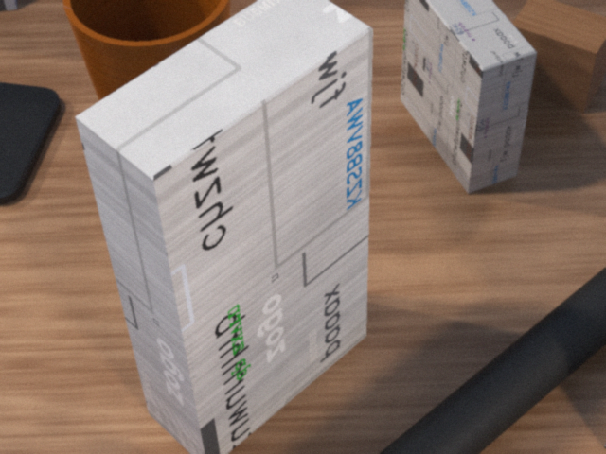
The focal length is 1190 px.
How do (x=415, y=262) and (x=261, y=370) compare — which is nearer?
(x=261, y=370)

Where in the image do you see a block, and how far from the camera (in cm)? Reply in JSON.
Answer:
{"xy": [564, 52], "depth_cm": 57.7}

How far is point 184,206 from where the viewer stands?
1.184 ft

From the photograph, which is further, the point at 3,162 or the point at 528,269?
the point at 3,162

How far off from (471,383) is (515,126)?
0.133m

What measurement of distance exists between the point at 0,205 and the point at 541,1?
0.285 metres

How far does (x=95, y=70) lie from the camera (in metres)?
0.512

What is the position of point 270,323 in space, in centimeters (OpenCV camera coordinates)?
(-1.2, 3.6, 44.4)

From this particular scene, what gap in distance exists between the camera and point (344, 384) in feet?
1.643

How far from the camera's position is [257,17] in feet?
1.265

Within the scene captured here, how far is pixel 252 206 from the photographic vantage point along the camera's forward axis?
0.389m

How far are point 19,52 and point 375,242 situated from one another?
0.760ft

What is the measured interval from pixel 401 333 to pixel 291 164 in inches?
5.88

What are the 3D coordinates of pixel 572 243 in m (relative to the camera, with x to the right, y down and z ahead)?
(0.124, 0.008, 0.546)

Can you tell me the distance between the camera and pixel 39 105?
0.603 metres

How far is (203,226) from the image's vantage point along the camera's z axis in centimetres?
37.4

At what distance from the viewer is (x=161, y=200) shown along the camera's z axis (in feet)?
1.150

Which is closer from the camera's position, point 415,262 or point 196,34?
point 196,34
